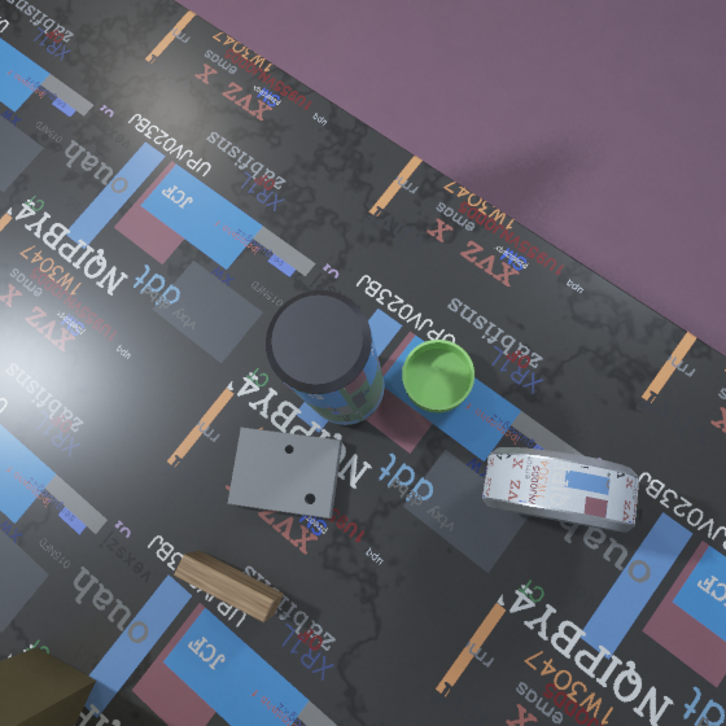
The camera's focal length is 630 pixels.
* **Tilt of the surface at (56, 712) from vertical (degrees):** 0
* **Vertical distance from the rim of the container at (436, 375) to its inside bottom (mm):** 15
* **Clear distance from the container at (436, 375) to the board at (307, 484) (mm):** 54
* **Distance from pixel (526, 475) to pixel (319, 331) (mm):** 138
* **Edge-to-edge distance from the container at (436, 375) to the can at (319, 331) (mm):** 13
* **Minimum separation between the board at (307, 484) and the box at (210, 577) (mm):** 36
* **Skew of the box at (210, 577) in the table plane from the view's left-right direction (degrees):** 25
